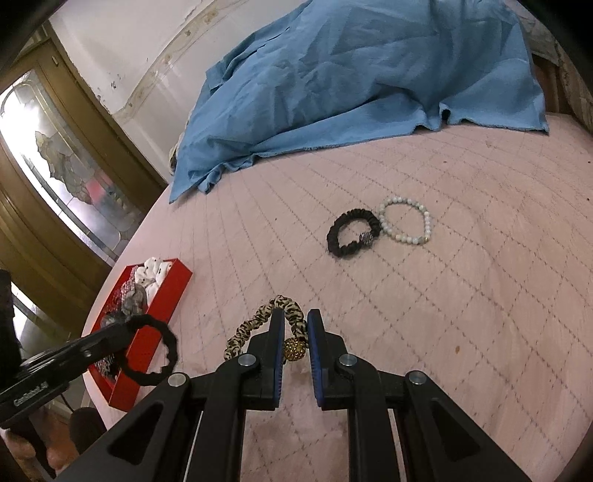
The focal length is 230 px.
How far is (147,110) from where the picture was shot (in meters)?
0.838

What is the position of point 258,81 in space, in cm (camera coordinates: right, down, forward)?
(-7.7, -38.9, 39.4)

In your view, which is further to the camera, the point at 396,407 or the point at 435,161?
the point at 435,161

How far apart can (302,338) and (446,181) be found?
22.3 cm

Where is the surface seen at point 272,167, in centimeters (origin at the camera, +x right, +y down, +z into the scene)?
(-4.0, -17.7, 43.0)

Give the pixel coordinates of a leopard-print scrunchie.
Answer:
[256, 323]

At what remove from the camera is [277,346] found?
9.0 cm

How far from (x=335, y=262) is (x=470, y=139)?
0.274 m

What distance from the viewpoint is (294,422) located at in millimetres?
130

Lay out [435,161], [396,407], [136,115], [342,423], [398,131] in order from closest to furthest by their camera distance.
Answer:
[396,407], [342,423], [435,161], [398,131], [136,115]

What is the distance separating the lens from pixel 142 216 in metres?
1.058

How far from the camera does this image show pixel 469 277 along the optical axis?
13.4 cm

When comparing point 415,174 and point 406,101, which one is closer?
point 415,174

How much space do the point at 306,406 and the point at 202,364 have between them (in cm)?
12.1

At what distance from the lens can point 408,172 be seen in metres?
0.237

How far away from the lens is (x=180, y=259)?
0.368 metres

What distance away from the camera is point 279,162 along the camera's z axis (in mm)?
432

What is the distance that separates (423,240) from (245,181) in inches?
14.91
